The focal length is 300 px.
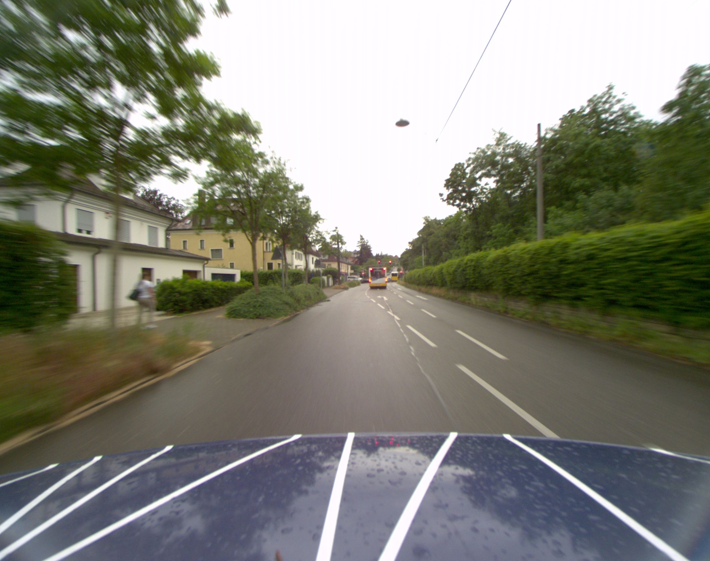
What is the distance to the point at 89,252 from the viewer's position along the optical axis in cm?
1484

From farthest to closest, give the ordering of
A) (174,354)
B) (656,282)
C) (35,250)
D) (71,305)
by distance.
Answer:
1. (71,305)
2. (35,250)
3. (656,282)
4. (174,354)

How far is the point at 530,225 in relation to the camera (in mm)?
27164

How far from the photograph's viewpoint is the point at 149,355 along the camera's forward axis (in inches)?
214

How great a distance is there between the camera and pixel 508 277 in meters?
12.5

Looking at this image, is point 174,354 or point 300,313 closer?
point 174,354

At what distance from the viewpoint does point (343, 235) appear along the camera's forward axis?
45.3 m

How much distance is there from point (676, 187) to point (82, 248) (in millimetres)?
26167

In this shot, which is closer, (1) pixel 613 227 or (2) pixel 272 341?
(2) pixel 272 341

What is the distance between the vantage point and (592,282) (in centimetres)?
792

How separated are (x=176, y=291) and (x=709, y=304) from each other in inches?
603

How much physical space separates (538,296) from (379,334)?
585 centimetres

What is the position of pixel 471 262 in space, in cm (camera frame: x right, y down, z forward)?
(652, -103, 1712)

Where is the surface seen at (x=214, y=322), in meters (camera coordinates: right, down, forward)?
(-5.23, 1.57, 11.21)

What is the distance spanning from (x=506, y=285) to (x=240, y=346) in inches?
425

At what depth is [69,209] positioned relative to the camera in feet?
50.4

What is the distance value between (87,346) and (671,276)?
10404mm

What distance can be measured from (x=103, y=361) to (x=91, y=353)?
27 centimetres

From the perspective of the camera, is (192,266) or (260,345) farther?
(192,266)

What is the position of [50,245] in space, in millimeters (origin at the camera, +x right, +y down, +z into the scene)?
(-7380, -842, 7259)

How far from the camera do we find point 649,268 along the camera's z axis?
6376mm

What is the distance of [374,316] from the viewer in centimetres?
1328

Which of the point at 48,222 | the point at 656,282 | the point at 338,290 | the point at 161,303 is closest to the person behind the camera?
the point at 656,282
